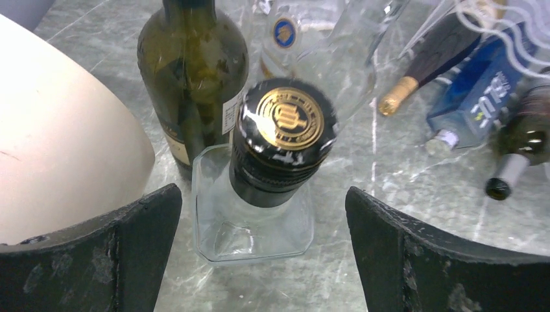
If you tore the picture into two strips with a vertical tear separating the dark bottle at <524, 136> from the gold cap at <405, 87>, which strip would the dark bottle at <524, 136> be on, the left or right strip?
Right
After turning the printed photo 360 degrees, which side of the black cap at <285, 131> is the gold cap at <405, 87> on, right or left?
Right
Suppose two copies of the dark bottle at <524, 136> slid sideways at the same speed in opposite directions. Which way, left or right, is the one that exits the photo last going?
Left
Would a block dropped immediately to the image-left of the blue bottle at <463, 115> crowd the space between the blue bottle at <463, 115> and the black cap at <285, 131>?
Yes
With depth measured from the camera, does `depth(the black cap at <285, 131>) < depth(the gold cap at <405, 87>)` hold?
Yes
